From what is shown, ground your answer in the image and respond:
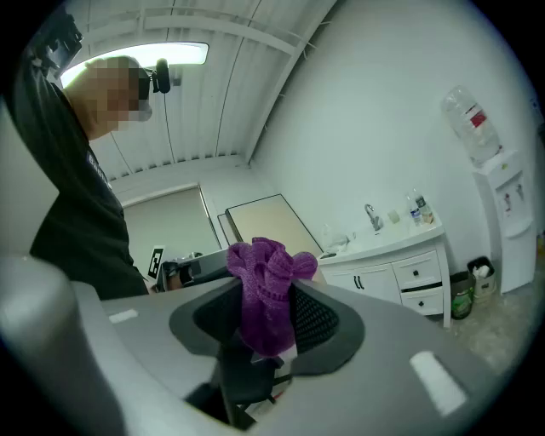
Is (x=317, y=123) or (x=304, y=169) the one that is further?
(x=304, y=169)

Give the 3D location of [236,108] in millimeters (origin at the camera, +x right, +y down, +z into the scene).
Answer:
(-497, -1498, 1474)

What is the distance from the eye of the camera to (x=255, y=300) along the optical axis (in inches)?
3.55

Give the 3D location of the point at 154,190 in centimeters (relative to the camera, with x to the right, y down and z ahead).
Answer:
(-185.3, -39.1, 160.5)

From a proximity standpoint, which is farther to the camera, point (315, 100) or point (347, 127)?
point (315, 100)

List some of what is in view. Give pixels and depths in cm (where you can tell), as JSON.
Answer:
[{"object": "cabinet", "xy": [392, 266]}, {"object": "cloth", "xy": [267, 286], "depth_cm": 9.2}]

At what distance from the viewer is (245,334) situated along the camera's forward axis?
0.288 ft

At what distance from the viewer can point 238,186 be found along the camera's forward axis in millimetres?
2182

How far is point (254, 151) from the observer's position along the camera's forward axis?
2372mm

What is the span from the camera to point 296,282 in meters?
0.094

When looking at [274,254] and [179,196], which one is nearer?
[274,254]

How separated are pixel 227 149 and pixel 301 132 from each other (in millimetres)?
1388

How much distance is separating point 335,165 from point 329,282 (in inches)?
46.63

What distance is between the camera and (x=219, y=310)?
0.069 metres

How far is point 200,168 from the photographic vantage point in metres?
2.013

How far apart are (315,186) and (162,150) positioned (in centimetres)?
222.9

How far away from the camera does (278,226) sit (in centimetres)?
172.6

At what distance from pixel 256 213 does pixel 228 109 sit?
1.519 metres
